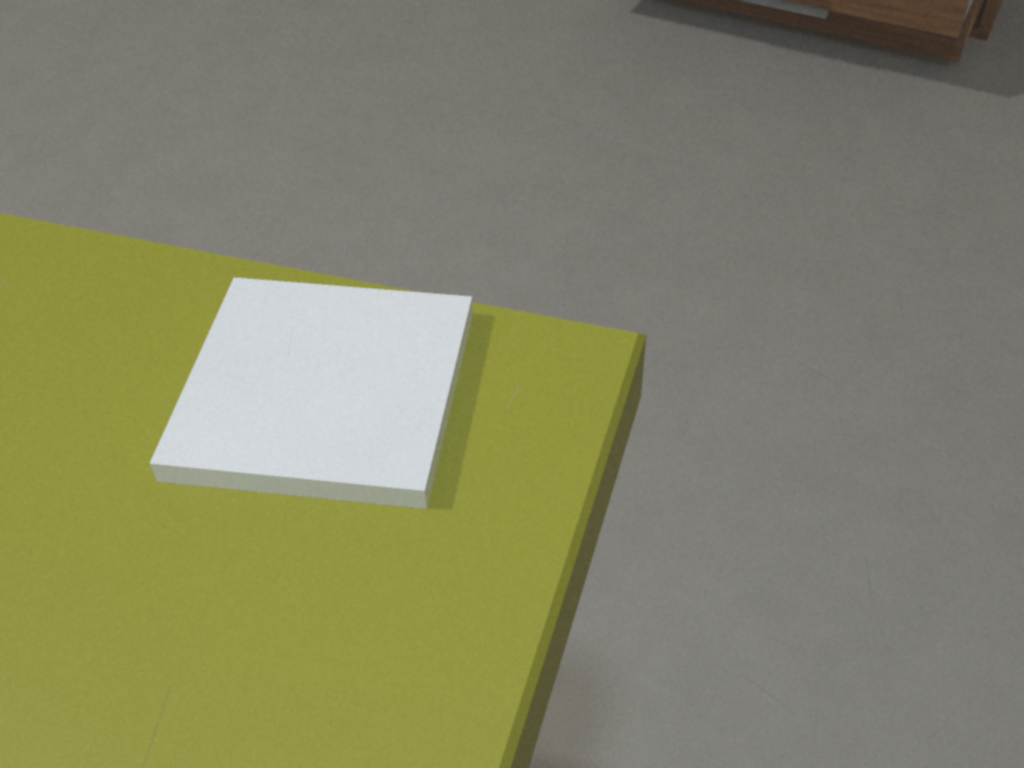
Question: Could you estimate how far the tile at <319, 393> is from the camera, in cm?
Answer: 30.6

Question: Could you estimate how far pixel <223, 426> is from the camera, in cm?
Answer: 29.9

Question: Could you estimate how far pixel <820, 7> is from the camera, in cm?
Answer: 144.3

Question: Could you estimate how far pixel <365, 340> is from the camera, in cm?
Answer: 31.9

Question: Could you estimate how far pixel <423, 310> is from the camera, in cm?
Answer: 32.7

Question: Could you estimate how far pixel <623, 601> is from the camera, in cm?
Answer: 101.1

Question: If you stretched a string from pixel <366, 486> straight to the tile at <319, 393>, how long would it be, in cm?
Answer: 3.4

Question: What distance separates pixel <646, 272> from the camera, in cm?
Answer: 130.0

